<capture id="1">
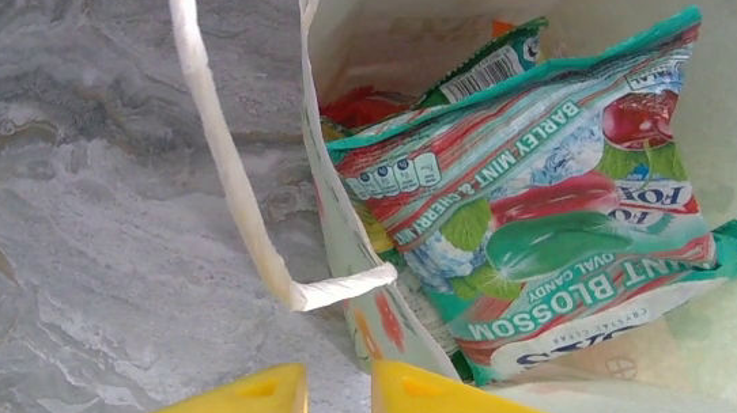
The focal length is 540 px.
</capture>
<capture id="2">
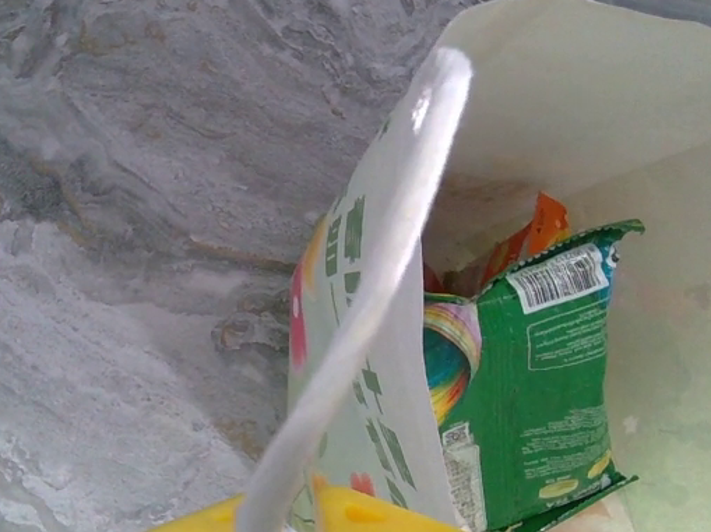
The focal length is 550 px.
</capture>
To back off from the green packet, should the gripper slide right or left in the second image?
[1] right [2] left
[2]
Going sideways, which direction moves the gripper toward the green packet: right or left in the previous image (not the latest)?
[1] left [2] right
[2]
